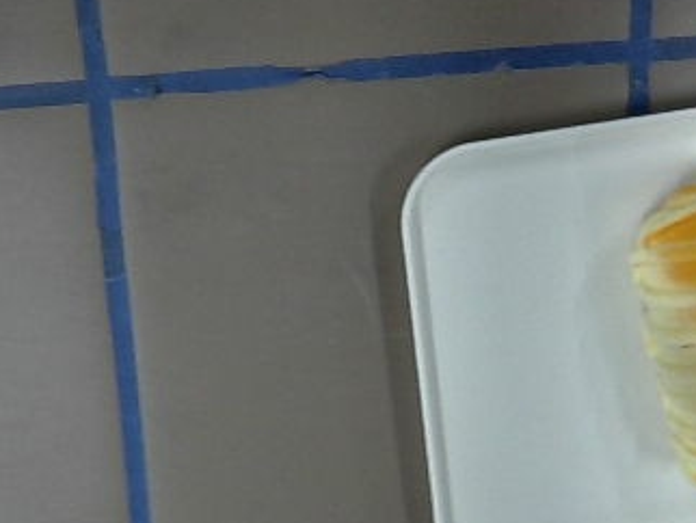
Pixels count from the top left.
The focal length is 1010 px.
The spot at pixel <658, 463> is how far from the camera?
Approximately 0.500 metres.
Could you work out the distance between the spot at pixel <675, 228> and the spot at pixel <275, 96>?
Approximately 0.180 metres.
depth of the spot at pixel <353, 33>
Approximately 0.431 metres.
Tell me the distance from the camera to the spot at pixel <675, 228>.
Approximately 0.439 metres.
